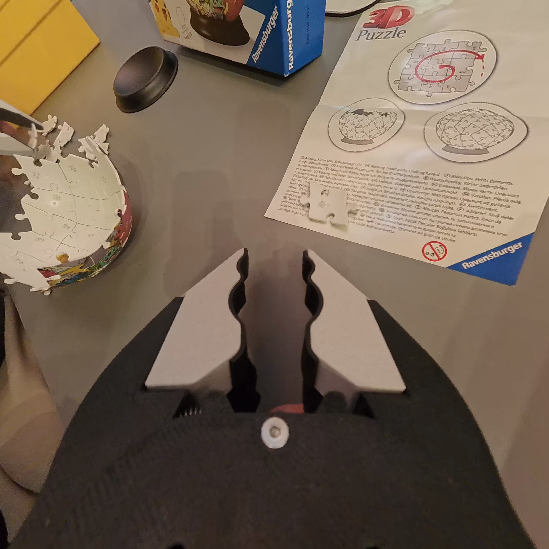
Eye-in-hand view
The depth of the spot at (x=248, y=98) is 215 millimetres.
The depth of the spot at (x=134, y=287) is 196 millimetres.
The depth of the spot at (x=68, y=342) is 202 millimetres.
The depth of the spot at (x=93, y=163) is 193 millimetres.
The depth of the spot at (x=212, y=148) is 212 millimetres.
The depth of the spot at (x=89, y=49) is 343 millimetres.
